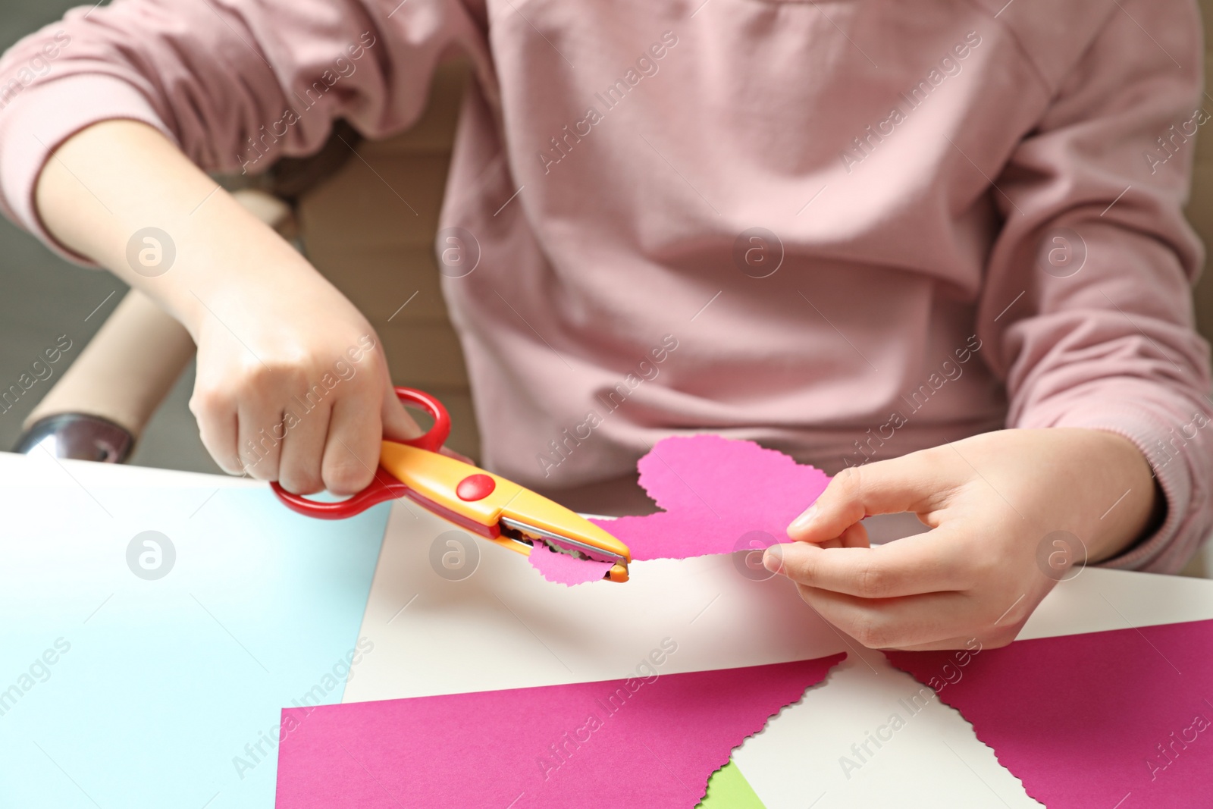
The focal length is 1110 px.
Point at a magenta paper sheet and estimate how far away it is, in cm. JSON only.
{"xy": [703, 503], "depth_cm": 40.0}
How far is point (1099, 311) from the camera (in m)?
0.489
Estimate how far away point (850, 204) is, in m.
0.491
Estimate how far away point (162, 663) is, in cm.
37.3
